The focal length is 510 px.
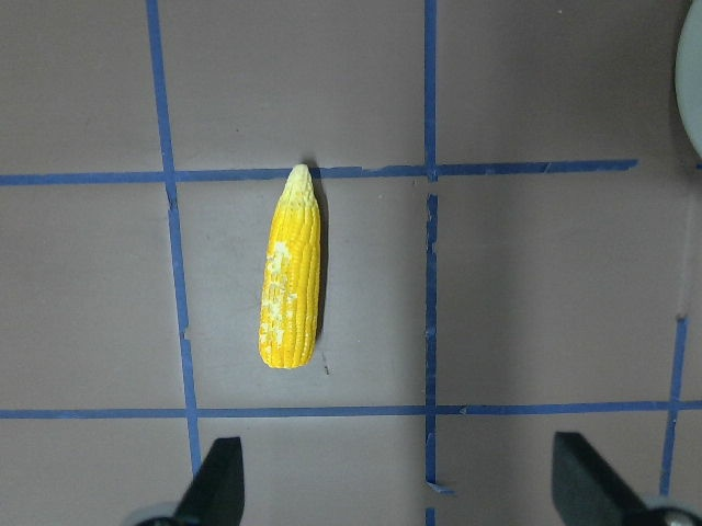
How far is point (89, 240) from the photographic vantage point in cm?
42.1

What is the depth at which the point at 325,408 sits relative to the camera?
1.466ft

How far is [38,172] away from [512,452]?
468 mm

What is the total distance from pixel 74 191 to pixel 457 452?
1.299 ft

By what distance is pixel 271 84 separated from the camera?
0.388 metres

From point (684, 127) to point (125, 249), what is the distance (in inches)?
17.85

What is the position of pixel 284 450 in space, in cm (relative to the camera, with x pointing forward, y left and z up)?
(45.7, 6.4, -17.0)

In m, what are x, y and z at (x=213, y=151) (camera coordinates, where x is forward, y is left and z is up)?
(0.402, 0.113, 0.088)

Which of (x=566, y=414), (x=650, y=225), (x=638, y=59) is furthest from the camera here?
(x=566, y=414)

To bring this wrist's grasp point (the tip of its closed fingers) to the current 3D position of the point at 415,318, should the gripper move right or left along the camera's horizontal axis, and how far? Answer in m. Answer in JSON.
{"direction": "right", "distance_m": 0.038}

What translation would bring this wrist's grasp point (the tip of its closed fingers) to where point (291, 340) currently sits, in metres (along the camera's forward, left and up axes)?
(0.247, 0.064, -0.004)

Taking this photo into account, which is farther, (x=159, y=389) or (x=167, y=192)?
(x=159, y=389)

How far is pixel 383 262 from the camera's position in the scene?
0.416m

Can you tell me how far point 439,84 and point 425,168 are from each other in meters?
0.063

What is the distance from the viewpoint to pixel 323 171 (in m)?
0.401

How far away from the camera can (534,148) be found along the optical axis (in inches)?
15.52

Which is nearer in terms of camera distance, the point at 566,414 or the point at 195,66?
the point at 195,66

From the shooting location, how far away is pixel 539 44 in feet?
1.236

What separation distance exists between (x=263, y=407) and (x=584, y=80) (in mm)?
374

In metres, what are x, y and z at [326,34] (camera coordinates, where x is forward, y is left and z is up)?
(0.378, 0.022, 0.170)

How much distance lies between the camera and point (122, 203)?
41.3 cm

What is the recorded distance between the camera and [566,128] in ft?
1.283

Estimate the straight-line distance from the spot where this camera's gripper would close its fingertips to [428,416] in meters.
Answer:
0.301

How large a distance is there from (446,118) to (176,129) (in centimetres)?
21.2

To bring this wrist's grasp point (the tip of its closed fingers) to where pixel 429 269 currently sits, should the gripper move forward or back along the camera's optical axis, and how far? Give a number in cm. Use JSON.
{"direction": "forward", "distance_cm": 25.7}

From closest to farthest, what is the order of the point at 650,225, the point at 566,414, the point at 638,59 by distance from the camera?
the point at 638,59
the point at 650,225
the point at 566,414
